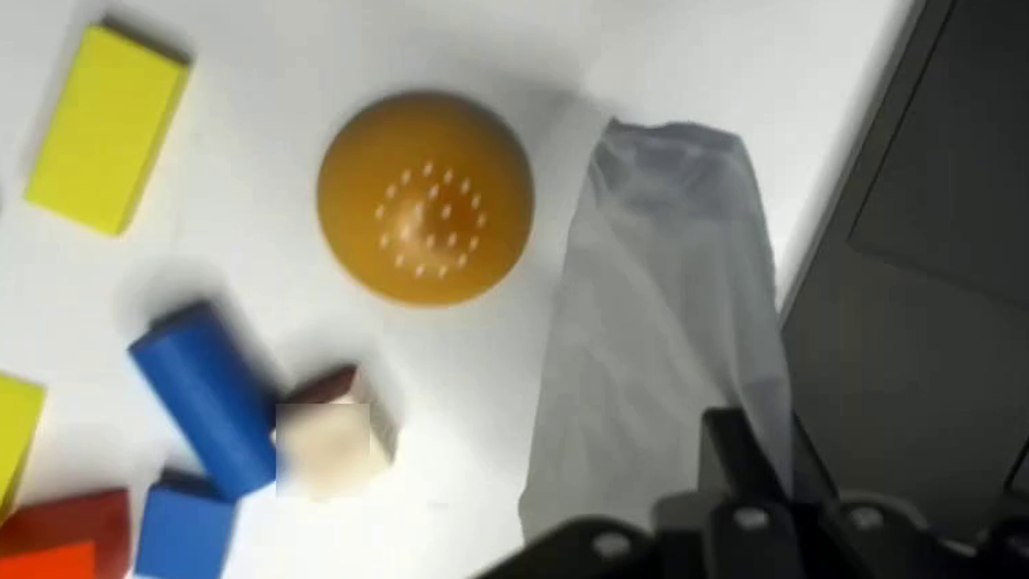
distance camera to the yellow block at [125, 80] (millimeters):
295
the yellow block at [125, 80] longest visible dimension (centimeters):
6
